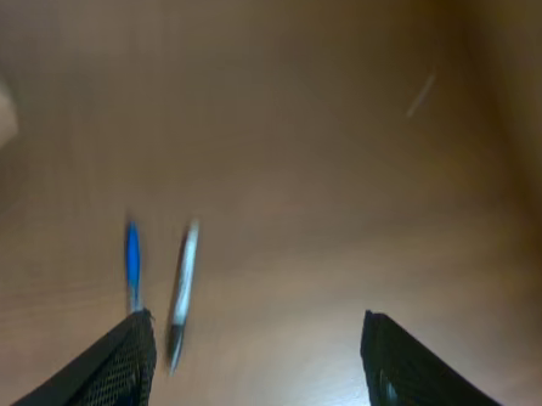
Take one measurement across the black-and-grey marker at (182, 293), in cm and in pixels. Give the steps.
Real span ≈ 15.2 cm
Edge pixels: (170, 372), (195, 220)
Span in the image = sqrt((195 - 170)^2 + (372 - 220)^2) = 154 px
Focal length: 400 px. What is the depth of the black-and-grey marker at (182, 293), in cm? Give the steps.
Distance from the camera = focal length * real span / span in the image = 400 * 15.2 / 154 = 39.5 cm
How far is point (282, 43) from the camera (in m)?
0.499
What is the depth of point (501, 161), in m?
0.519
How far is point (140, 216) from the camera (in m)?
0.417
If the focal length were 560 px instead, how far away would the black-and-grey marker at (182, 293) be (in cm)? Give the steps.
Distance from the camera = focal length * real span / span in the image = 560 * 15.2 / 154 = 55.3 cm
